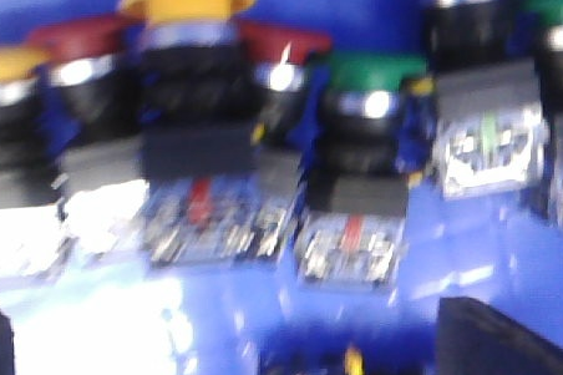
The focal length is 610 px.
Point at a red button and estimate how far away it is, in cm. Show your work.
Location: (272, 42)
Opposite edges: (280, 61), (285, 27)
Size in the image = √((285 - 280)² + (61 - 27)²) = 34 px
True size ≈ 1.0 cm
Distance = focal length · true size / size in the image = 610 · 1.0 / 34 = 17.9 cm
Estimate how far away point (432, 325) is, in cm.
24.0
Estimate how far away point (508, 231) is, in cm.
23.4
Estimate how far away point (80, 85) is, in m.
0.186
